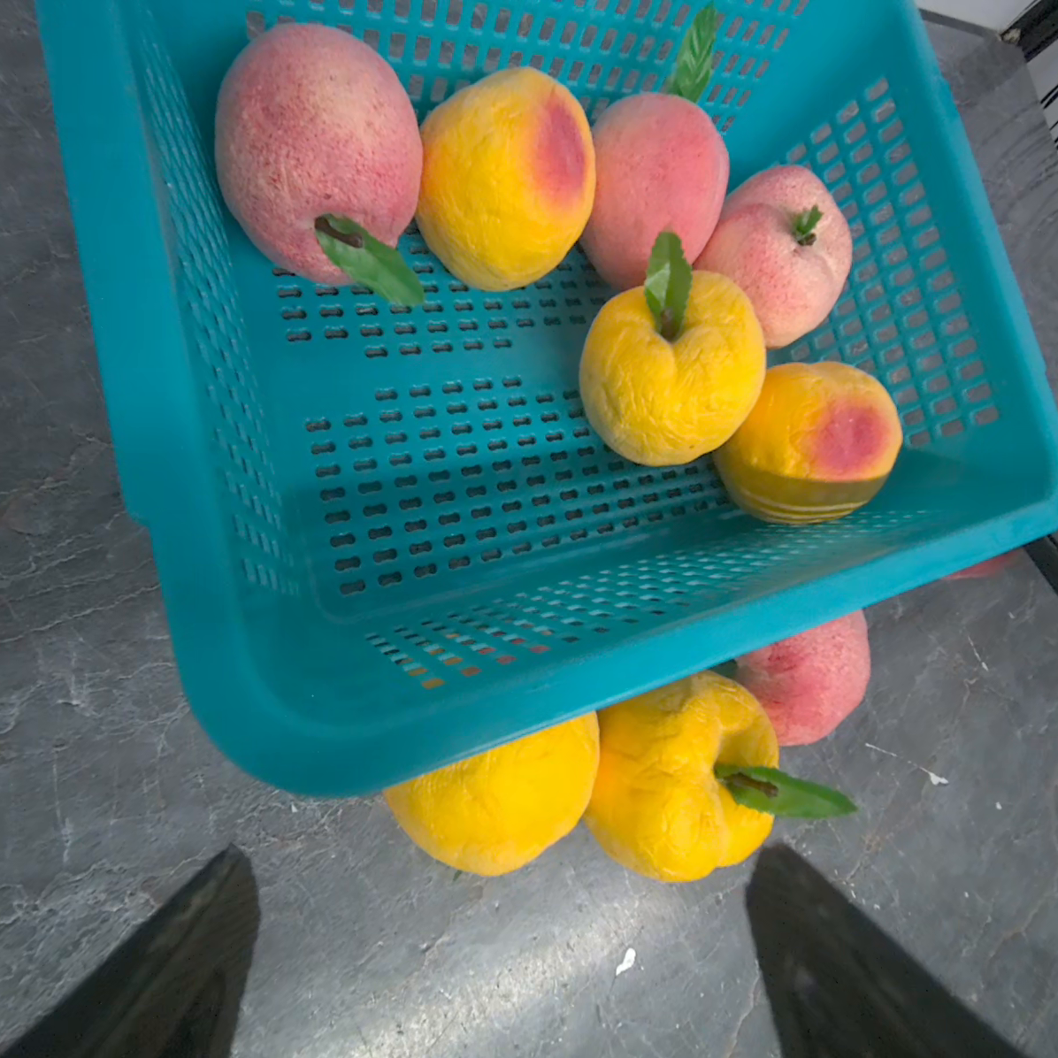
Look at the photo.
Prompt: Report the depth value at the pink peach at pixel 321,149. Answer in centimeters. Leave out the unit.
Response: 18.9

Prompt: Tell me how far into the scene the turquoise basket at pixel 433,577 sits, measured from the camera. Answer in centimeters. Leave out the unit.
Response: 24.7

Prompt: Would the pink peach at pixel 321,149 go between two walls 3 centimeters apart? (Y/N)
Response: N

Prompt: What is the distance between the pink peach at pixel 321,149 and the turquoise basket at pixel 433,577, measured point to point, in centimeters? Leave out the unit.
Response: 14.6

